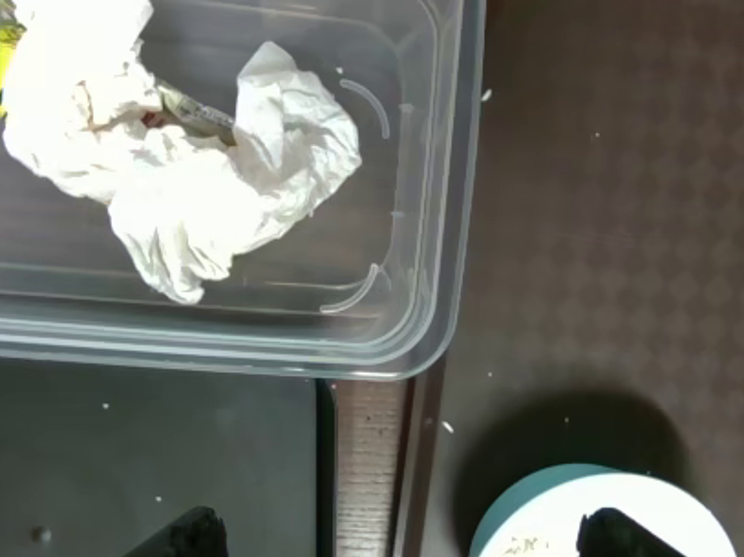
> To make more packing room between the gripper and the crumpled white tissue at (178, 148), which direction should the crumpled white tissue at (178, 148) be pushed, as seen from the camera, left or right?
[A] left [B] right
A
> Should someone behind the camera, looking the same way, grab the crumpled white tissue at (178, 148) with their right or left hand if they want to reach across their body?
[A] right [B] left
A
